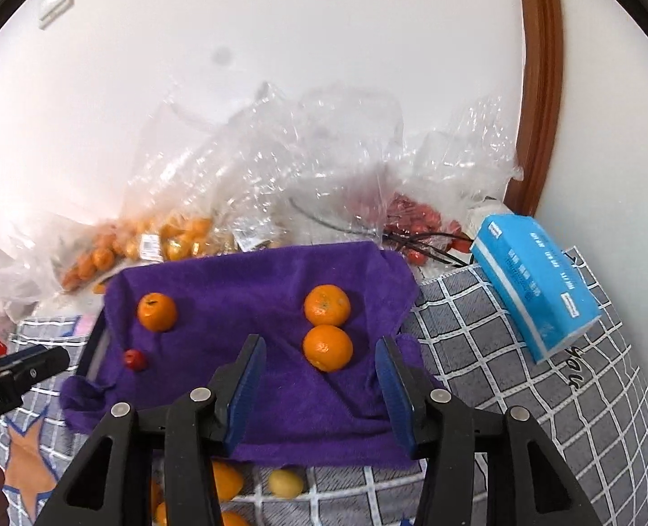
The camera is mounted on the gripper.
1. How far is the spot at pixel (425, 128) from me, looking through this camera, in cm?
38.0
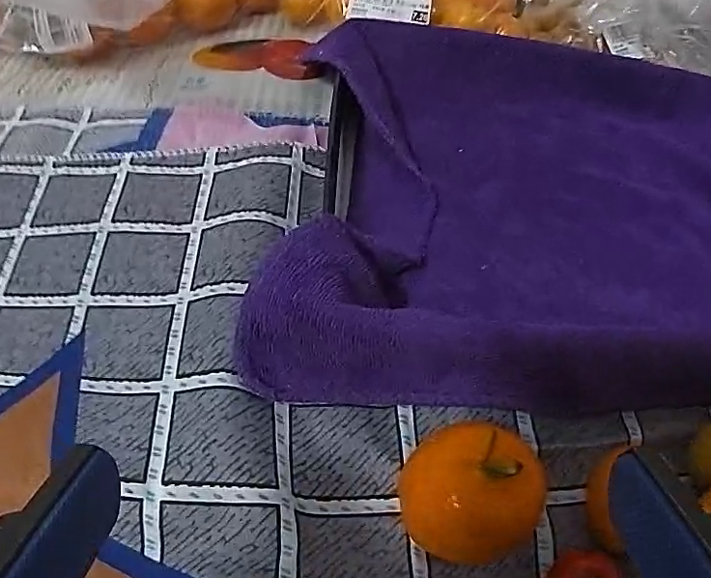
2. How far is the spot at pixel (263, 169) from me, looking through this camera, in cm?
26.1
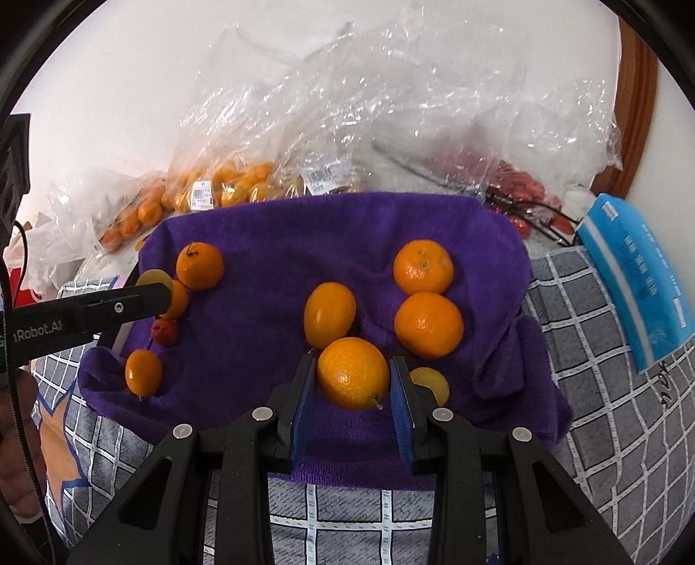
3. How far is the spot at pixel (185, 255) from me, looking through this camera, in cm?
18.8
